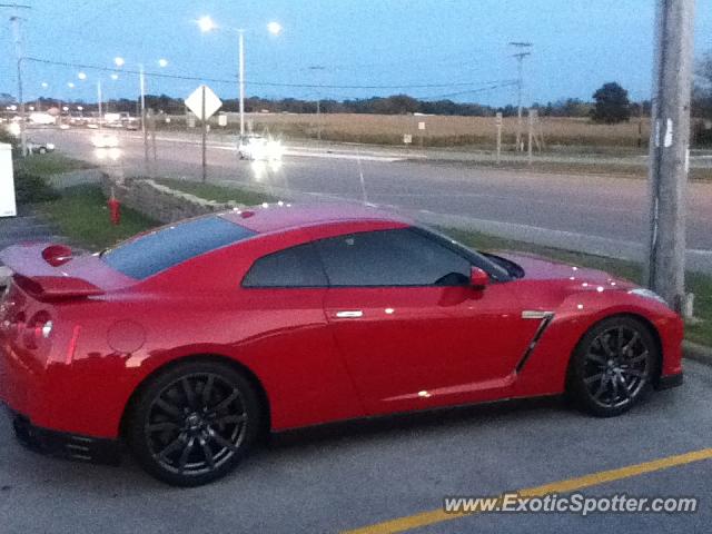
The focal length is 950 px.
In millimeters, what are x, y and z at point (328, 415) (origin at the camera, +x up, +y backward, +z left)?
(-833, -5344, 153)

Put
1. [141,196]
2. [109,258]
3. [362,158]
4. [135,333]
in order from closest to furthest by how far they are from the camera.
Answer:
[135,333], [109,258], [141,196], [362,158]

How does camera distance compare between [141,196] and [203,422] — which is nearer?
[203,422]

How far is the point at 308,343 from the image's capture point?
521 centimetres

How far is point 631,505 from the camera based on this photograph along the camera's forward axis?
477 cm

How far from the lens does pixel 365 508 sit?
474 cm

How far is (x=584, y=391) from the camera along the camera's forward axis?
5980 millimetres

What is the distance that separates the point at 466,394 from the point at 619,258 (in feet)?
26.1

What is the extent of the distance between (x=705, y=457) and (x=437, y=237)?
199 centimetres

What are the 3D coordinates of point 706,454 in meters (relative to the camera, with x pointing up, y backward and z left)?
(-1.08, -5.48, -2.02)

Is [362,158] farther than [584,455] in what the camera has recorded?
Yes

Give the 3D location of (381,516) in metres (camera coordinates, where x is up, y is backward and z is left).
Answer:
(-1.22, -4.64, -0.12)

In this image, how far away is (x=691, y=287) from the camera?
10.1 metres

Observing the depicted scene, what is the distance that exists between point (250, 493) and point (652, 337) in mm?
2870

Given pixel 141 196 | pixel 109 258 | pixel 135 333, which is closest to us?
pixel 135 333

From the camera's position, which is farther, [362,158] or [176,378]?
[362,158]

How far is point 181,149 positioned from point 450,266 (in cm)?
6380

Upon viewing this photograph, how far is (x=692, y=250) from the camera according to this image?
15016 mm

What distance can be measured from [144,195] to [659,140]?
1341cm

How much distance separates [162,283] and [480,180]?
31139 mm

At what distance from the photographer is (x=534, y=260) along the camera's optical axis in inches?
260

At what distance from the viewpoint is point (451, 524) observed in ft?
15.0

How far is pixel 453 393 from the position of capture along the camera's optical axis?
564 centimetres
